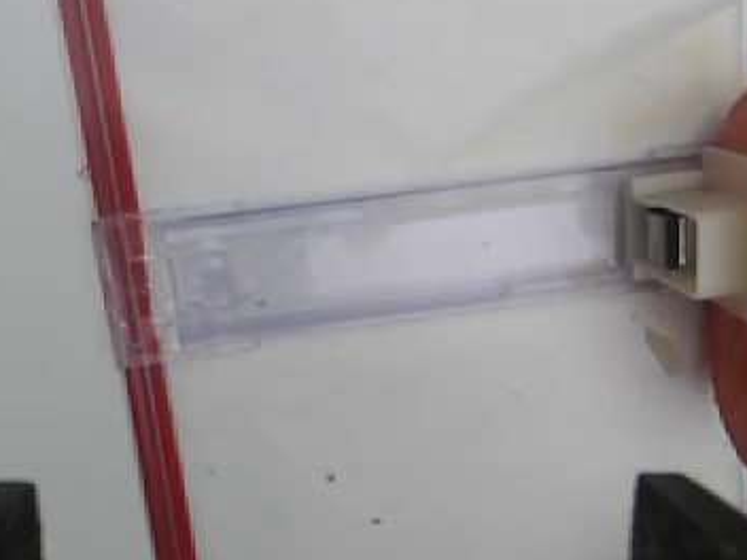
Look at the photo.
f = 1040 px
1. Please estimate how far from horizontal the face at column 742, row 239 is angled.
approx. 26 degrees
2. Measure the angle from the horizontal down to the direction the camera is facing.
approx. 74 degrees
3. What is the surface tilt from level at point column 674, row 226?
approx. 88 degrees
